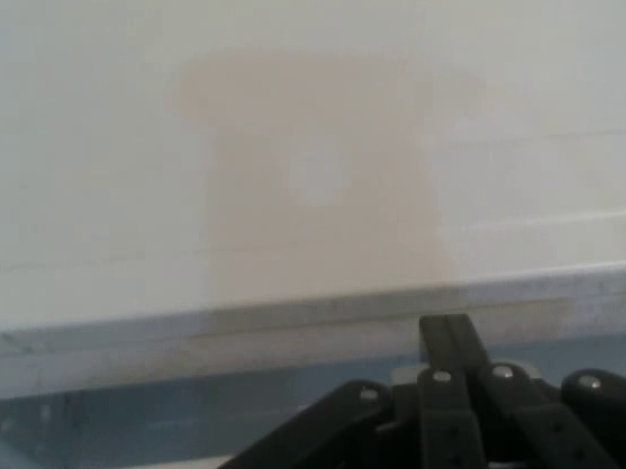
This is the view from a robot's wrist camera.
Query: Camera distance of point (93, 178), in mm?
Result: Around 234 mm.
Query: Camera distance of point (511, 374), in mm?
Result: Around 135 mm.
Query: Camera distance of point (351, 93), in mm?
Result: Around 250 mm.
